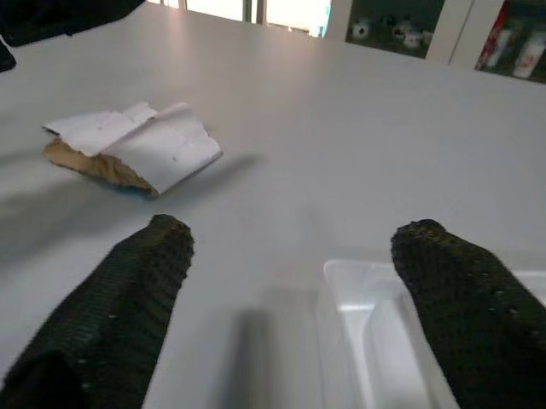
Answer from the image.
Operator: Is the crumpled paper scrap near [136, 150] nearer the camera than the surface at [479, 317], or is it the reverse? Answer in a sentence.
Robot: Of the crumpled paper scrap near [136, 150] and the surface at [479, 317], nearest the camera position is the surface at [479, 317].
Operator: For this image, is the camera closer to the surface at [247, 153] or not, when compared with the surface at [264, 371]?
Robot: no
Operator: Which of these two is further from the camera: the surface at [270, 169], the surface at [435, 320]? Answer in a sentence.
Robot: Measured from the camera, the farther of the surface at [270, 169] and the surface at [435, 320] is the surface at [270, 169].
Operator: Less than 200 millimetres from the camera: is that where the surface at [413, 298] is?
Robot: yes
Operator: Tell me how far it is between the crumpled paper scrap near [136, 150] and the surface at [479, 317]. Reply in plain English.
Robot: Straight-line distance, the crumpled paper scrap near [136, 150] to the surface at [479, 317]: 198 millimetres.
